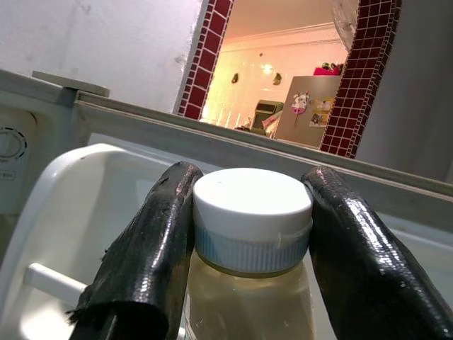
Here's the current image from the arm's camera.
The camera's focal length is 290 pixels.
object width the white cap: 1.2 inches.
depth at the bottle: 2.9 inches.
the white cap z distance from camera: 2.8 inches.
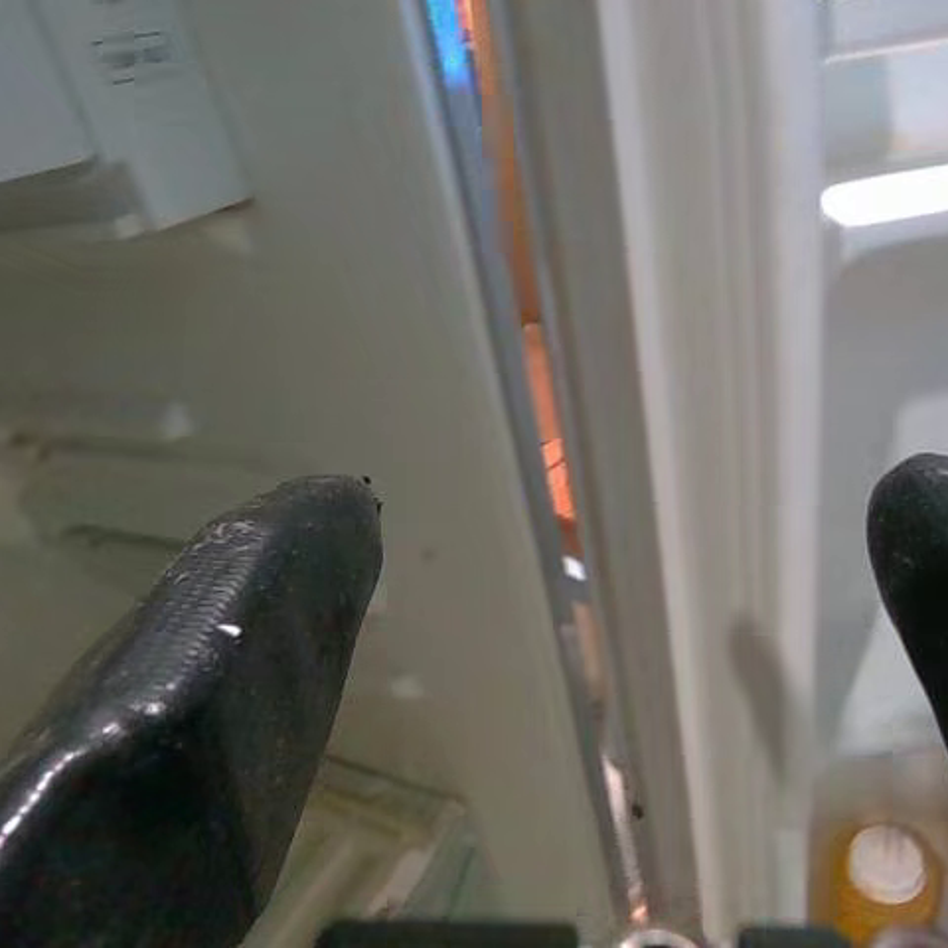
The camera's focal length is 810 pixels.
depth at the white cap: 16.8 inches.
